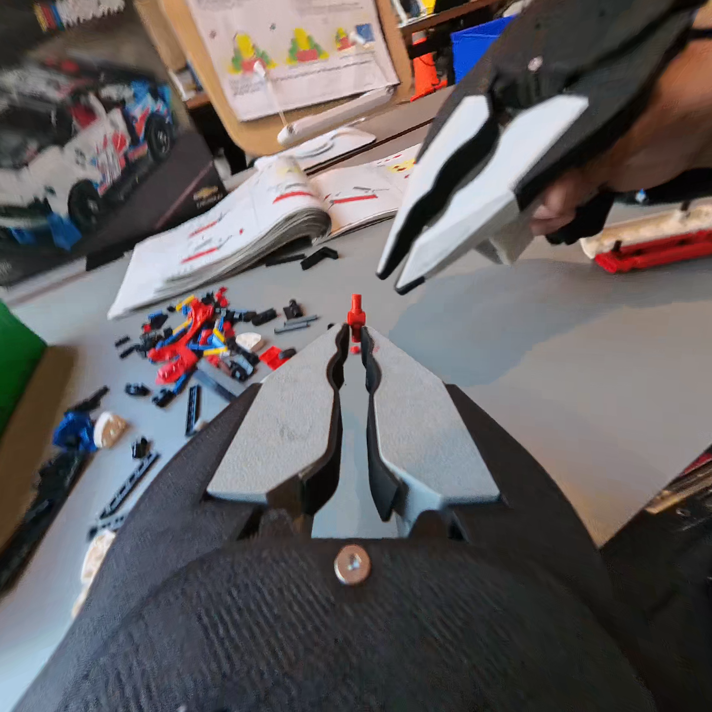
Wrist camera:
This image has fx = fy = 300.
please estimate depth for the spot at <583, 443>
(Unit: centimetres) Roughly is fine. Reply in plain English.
The depth of the spot at <583, 443> is 16 cm.
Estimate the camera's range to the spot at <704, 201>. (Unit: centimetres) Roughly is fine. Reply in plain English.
The distance from the camera to the spot at <704, 201> is 27 cm.
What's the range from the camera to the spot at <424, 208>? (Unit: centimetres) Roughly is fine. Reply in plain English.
In this image, the depth of the spot at <424, 208> is roughly 16 cm.
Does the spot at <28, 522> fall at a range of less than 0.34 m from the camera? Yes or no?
yes
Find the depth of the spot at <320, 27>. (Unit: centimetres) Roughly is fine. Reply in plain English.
The estimated depth of the spot at <320, 27> from the camera is 45 cm.
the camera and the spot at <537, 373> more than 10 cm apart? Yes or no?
yes
